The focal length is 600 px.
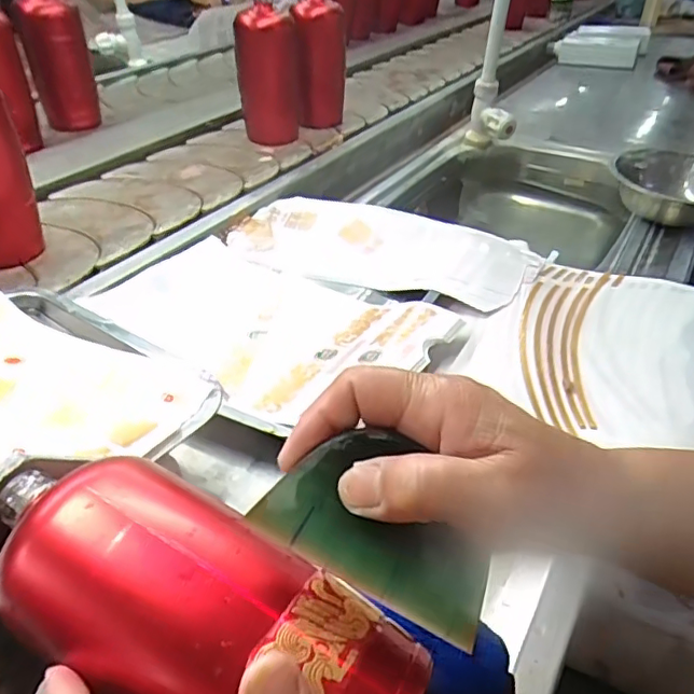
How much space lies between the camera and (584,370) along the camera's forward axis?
505mm

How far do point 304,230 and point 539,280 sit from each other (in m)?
0.282

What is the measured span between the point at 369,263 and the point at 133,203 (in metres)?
0.304

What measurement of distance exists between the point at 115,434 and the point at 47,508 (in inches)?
5.67

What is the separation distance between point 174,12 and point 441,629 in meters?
1.807

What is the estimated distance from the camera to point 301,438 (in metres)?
0.223

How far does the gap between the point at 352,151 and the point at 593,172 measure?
0.382m

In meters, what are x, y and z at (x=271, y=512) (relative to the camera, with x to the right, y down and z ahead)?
(-0.027, 0.060, 0.216)

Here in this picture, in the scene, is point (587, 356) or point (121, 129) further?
point (121, 129)

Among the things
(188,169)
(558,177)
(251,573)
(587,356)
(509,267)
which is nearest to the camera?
(251,573)

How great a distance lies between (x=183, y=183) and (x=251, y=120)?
20.1cm

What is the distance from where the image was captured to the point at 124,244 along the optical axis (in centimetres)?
66.2

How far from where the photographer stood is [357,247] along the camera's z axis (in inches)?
28.24

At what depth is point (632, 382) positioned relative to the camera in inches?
19.55

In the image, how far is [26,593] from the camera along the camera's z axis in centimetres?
23.1

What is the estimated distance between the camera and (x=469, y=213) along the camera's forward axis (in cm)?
101.9

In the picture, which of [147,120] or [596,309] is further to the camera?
[147,120]

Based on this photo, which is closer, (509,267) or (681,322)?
(681,322)

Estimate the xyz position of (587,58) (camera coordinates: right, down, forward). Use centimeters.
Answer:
(59.9, -71.3, 150.6)

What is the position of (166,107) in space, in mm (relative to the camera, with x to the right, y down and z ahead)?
(-326, -434, 1137)

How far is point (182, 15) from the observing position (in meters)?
1.634

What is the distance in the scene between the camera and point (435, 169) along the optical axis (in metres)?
0.963

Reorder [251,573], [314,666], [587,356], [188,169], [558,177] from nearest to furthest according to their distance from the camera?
[314,666] < [251,573] < [587,356] < [188,169] < [558,177]
